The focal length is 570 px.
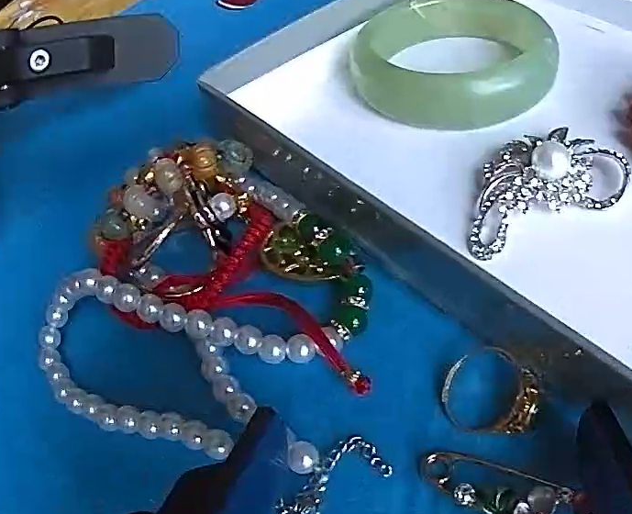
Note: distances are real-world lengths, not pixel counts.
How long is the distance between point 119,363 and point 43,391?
3.0 centimetres

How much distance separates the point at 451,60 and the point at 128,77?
130 millimetres

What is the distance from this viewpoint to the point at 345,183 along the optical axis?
14.1cm

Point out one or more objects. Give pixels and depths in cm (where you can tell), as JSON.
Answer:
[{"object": "gold ring", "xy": [490, 389]}, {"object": "flowered safety-pin brooch", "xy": [513, 502], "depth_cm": 11.0}]

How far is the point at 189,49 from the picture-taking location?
282mm

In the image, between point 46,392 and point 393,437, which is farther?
point 46,392

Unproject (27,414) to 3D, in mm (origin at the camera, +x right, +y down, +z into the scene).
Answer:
(-94, 47, 159)

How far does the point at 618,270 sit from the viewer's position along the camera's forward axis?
137 mm

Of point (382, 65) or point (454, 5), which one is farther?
point (454, 5)

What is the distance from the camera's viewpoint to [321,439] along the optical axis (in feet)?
0.43

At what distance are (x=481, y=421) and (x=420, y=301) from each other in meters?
0.04

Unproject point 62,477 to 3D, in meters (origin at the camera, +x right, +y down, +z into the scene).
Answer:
(-0.075, 0.061, 0.142)

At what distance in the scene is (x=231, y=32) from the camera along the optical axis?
0.28 metres

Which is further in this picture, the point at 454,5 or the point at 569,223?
the point at 454,5

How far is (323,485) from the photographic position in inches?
4.88

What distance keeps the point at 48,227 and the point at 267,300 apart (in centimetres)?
11.8

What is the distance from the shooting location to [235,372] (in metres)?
0.15

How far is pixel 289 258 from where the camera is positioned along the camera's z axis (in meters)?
0.16
